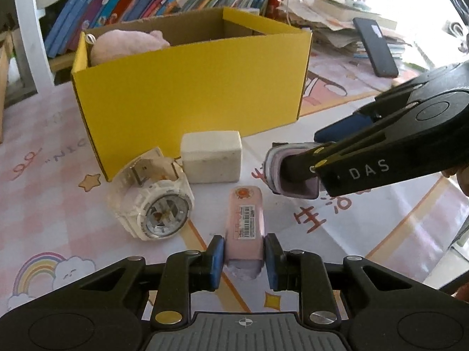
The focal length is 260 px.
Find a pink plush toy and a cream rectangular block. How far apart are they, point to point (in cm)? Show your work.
Pink plush toy: at (126, 43), depth: about 26.8 cm
Cream rectangular block: at (211, 161), depth: about 22.3 cm
Gap in the image plane: about 19.0 cm
Depth gap = 26.8 - 22.3 = 4.5 cm
Total distance = sqrt(gap in the image plane^2 + depth gap^2) = sqrt(19.0^2 + 4.5^2) = 19.5 cm
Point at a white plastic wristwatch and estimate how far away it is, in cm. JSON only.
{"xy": [156, 202], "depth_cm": 17.5}
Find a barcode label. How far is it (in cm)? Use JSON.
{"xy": [246, 228], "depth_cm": 15.0}
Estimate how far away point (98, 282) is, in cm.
7.6
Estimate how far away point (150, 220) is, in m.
0.179
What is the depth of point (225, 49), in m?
0.211
